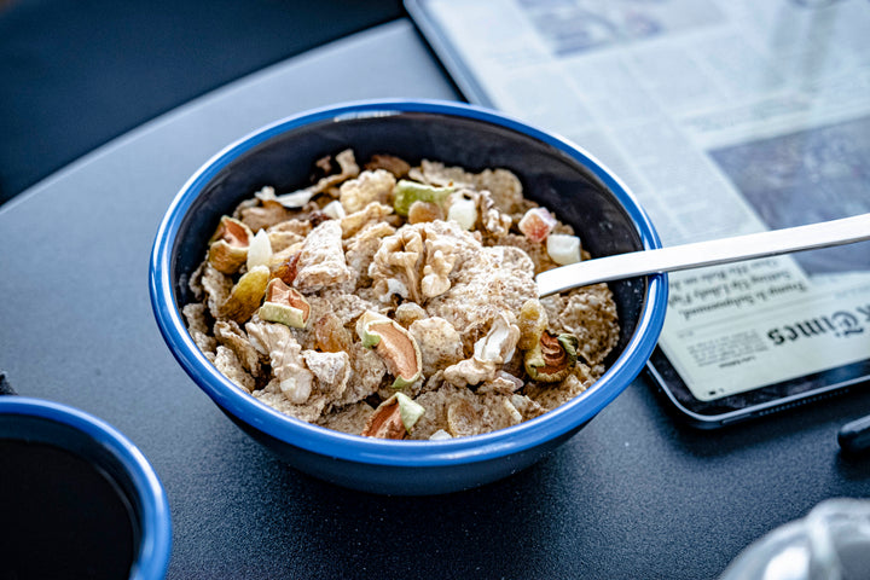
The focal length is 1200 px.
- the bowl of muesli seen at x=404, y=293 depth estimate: 356 millimeters.
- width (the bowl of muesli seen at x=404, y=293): 153 millimeters.
